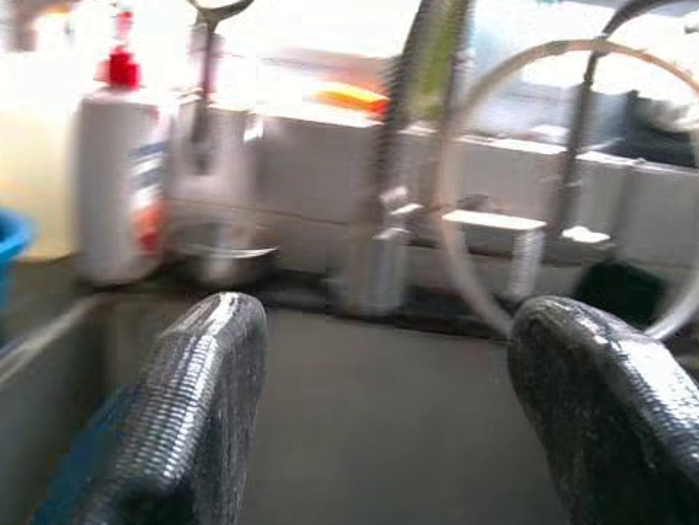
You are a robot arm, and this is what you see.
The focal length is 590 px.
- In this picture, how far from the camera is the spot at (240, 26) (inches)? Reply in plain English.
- Around 17.9 inches.
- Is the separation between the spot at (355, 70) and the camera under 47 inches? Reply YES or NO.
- YES
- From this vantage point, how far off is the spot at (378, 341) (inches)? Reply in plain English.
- 17.5 inches.
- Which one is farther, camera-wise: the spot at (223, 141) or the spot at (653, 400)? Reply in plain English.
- That's the spot at (223, 141).
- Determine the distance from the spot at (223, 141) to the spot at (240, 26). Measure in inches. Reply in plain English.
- 3.5 inches
